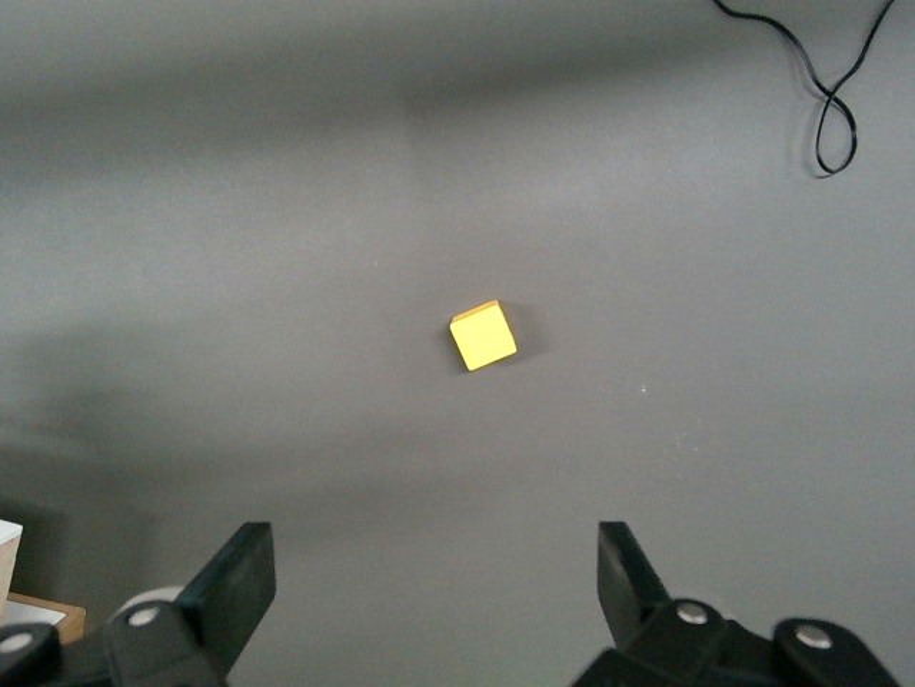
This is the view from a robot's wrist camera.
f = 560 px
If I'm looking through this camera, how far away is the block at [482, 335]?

20.9 inches or so.

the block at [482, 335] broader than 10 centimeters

Nope.

